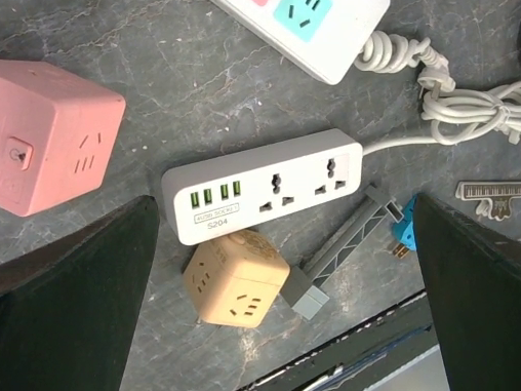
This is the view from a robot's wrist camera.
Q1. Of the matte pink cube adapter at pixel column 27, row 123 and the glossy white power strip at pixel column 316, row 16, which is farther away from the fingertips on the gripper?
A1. The glossy white power strip

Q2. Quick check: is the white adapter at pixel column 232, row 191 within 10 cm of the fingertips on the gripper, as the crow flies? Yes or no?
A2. No

